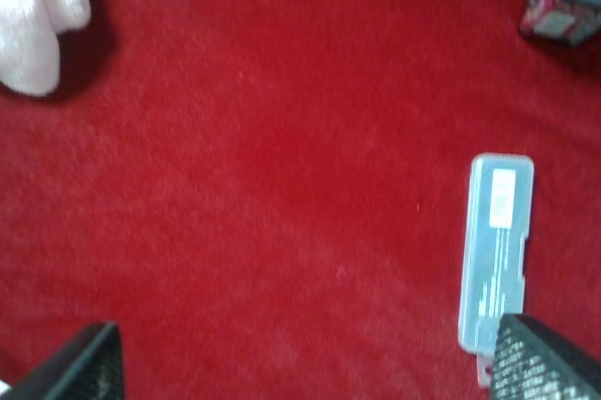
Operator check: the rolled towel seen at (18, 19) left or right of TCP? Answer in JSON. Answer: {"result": "left"}
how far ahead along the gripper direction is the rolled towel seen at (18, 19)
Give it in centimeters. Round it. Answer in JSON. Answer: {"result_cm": 27}
